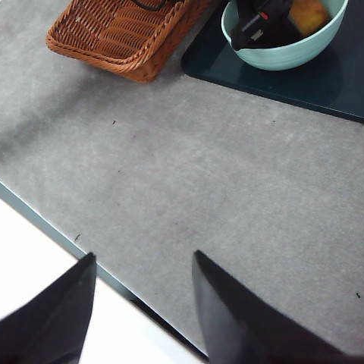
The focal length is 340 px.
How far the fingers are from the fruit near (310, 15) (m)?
Close to 0.329 meters.
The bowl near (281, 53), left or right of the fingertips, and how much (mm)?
Just about 127 millimeters to the right.
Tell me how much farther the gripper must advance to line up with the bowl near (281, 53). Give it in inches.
About 9.2 inches, forward only.
